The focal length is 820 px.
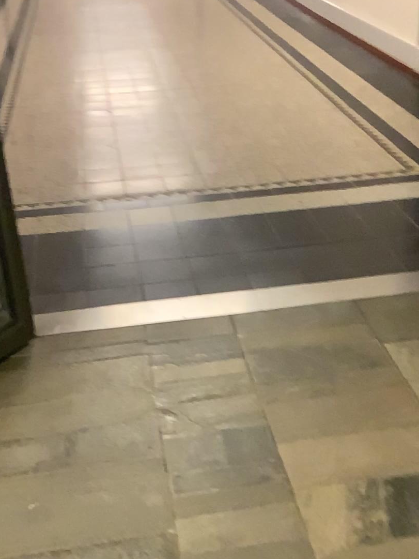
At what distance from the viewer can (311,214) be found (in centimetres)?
367

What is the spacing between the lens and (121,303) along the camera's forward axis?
296cm

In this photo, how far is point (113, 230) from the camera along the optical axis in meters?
3.58

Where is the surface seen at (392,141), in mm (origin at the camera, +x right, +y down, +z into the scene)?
(1041, -784, 4642)

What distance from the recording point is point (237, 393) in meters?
2.47

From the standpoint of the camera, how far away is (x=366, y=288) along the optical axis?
303 centimetres

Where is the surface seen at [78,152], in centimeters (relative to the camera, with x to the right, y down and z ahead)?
(-71, -69, 454)

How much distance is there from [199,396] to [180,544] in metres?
0.62

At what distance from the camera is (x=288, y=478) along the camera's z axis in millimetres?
2088

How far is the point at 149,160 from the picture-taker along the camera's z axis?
4.42m

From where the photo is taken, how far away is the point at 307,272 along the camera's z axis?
10.4 ft

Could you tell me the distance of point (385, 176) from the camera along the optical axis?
13.8 feet

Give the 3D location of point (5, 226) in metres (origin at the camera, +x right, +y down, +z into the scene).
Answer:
(-0.62, -0.16, 2.54)

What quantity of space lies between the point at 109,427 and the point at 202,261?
110 cm

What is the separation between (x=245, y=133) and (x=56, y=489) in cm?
300
